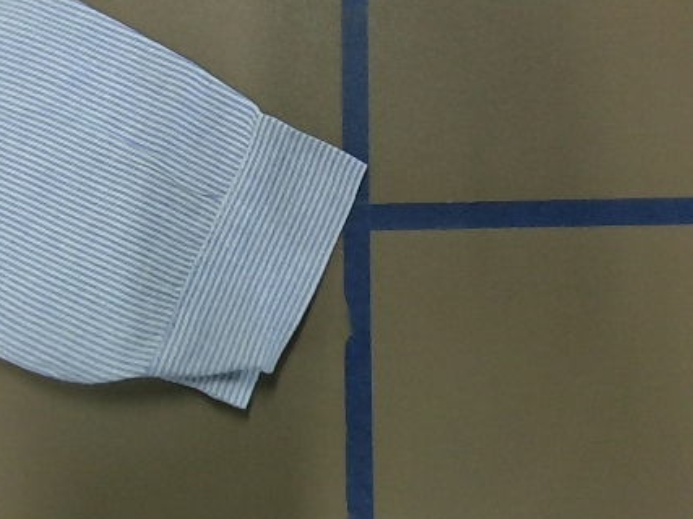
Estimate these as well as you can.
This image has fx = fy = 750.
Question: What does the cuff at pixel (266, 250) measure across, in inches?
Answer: Approximately 1.7 in

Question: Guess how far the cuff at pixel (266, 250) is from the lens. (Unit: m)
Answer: Approximately 0.276 m

